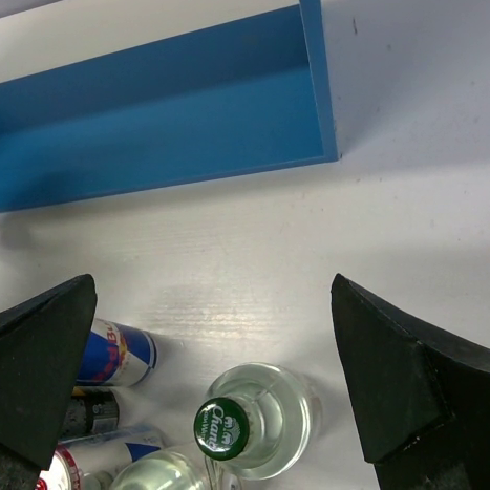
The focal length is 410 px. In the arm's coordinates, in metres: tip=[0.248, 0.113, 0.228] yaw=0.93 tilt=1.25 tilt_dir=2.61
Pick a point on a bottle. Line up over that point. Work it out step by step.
Bottle: at (257, 421)
Where the gripper would land: (306, 346)
Offset right in the image ≈ -0.003 m
Offset up in the image ≈ -0.050 m
Image right, in the arm's axes = (cos(yaw), sin(yaw)) = (cos(0.93), sin(0.93)) = (0.598, 0.802)
Image up, in the arm's axes = (-sin(yaw), cos(yaw)) = (-0.802, 0.598)
Move = offset right × image right + offset up × image up = -0.003 × (0.598, 0.802) + (-0.050) × (-0.802, 0.598) = (0.038, -0.032) m
New position = tip + move = (0.248, 0.113) + (0.038, -0.032) = (0.286, 0.081) m
Length of the move = √(0.038² + (-0.032)²) = 0.050 m
Lined up before the move (within 0.02 m)? 0.050 ≥ 0.02, so no
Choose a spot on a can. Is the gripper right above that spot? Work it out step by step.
Can: at (120, 354)
Where the gripper would land: (306, 346)
Offset right in the image ≈ -0.136 m
Offset up in the image ≈ -0.009 m
Image right, in the arm's axes = (cos(yaw), sin(yaw)) = (cos(0.93), sin(0.93)) = (0.598, 0.802)
Image up, in the arm's axes = (-sin(yaw), cos(yaw)) = (-0.802, 0.598)
Move = offset right × image right + offset up × image up = -0.136 × (0.598, 0.802) + (-0.009) × (-0.802, 0.598) = (-0.074, -0.114) m
New position = tip + move = (0.248, 0.113) + (-0.074, -0.114) = (0.174, -0.001) m
Length of the move = √((-0.074)² + (-0.114)²) = 0.136 m
Lined up (within 0.02 m)? 0.136 ≥ 0.02, so no
